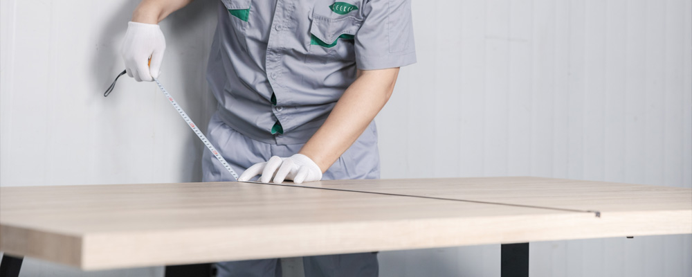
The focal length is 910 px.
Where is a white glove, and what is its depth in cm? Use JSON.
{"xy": [284, 170], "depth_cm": 189.1}
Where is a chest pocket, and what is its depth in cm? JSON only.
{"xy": [332, 39], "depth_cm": 216.8}
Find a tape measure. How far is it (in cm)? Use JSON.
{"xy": [186, 121], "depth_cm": 213.8}
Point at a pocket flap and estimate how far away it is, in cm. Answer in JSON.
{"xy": [333, 28], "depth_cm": 216.3}
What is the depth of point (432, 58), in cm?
264.9
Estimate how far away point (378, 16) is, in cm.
216.4
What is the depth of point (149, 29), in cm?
212.9
